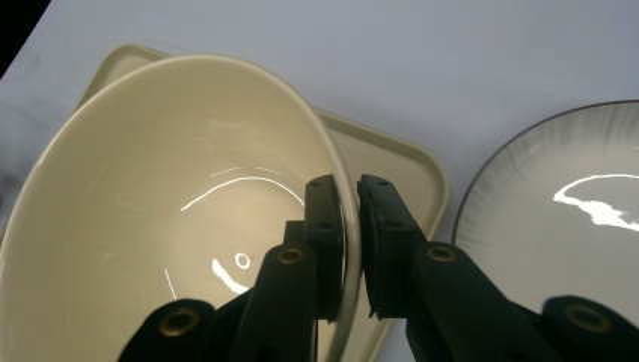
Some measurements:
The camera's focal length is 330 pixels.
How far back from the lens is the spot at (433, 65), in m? Close to 0.249m.
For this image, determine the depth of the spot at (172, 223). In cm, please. Roughly 16.1cm from the viewpoint.
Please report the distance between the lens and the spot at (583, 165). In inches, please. 7.6in or so.
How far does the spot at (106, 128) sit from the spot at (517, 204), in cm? Somewhere around 22.3cm.
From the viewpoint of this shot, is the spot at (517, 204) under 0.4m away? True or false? true
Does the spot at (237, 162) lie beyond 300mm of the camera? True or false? false
